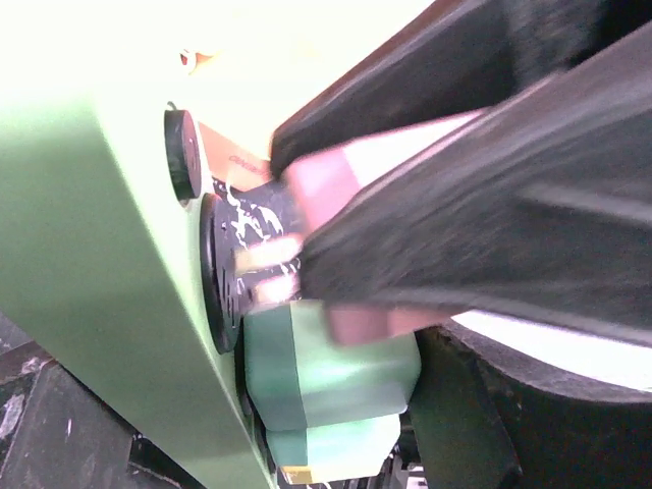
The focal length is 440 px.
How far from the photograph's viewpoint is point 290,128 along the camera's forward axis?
9.0cm

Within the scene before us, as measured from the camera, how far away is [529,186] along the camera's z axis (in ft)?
0.209

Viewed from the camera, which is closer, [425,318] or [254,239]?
[425,318]

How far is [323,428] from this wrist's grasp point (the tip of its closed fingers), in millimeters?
48

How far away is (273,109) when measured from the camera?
0.299 meters

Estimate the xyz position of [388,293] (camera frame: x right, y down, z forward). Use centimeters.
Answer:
(1.0, 0.8, 7.3)

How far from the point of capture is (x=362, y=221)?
0.064 meters

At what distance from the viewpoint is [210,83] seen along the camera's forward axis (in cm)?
24.8

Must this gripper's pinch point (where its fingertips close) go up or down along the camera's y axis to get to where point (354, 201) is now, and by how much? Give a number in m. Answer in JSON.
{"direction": "up", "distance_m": 0.026}

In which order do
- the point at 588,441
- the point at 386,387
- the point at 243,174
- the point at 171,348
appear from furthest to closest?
the point at 243,174 → the point at 386,387 → the point at 171,348 → the point at 588,441

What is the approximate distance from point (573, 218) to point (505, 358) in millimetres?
31

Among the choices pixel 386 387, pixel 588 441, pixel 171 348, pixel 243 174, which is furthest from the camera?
pixel 243 174

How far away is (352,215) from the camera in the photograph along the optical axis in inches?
2.56

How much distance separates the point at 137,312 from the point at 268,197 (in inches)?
11.47

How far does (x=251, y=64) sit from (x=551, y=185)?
237mm

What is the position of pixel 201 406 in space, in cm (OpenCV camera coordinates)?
(-2.7, 3.5, 9.1)

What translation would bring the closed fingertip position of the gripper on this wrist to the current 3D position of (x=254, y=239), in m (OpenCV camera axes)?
(-0.036, -0.023, 0.175)

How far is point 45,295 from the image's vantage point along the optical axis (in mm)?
58

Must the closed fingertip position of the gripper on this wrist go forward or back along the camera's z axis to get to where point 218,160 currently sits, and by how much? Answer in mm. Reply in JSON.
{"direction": "forward", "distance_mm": 133}

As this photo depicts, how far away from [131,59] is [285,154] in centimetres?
4.2

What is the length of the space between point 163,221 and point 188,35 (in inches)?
8.04

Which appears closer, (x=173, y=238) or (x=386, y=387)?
(x=173, y=238)

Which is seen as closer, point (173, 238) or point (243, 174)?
point (173, 238)

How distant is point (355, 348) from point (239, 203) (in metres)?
0.235

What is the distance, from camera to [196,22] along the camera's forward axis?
221 mm

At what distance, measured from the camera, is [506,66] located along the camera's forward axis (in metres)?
0.094

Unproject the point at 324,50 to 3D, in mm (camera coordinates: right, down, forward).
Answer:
(-2, -126, 289)
